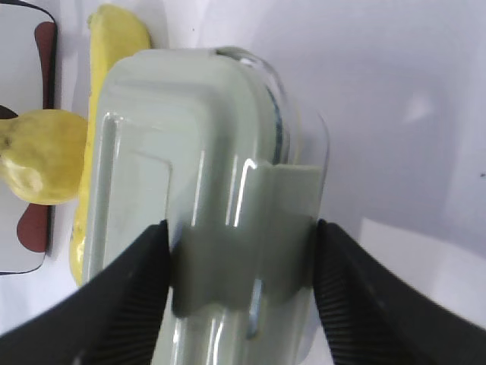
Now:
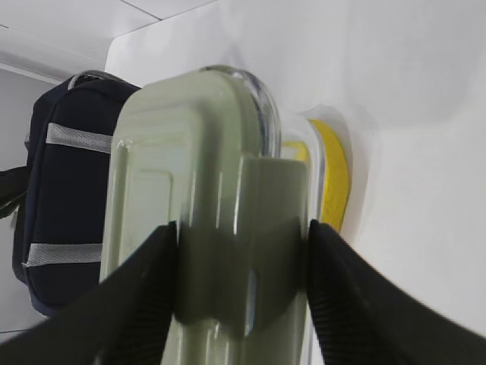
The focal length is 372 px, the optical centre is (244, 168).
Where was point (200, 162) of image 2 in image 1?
moved
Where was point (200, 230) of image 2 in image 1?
moved
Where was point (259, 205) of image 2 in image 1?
moved
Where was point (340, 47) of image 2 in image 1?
out of view
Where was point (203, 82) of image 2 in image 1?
moved
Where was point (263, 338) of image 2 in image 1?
moved
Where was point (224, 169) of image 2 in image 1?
moved
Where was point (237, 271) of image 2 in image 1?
moved
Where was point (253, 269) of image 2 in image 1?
moved
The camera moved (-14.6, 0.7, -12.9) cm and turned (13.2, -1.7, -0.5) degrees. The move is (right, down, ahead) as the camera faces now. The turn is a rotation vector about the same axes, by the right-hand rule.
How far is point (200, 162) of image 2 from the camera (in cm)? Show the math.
Match in image 1: it moved, so can't triangulate
Depth ≈ 11.5 cm
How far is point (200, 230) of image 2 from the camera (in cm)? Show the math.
Match in image 1: it moved, so can't triangulate
Depth ≈ 11.2 cm
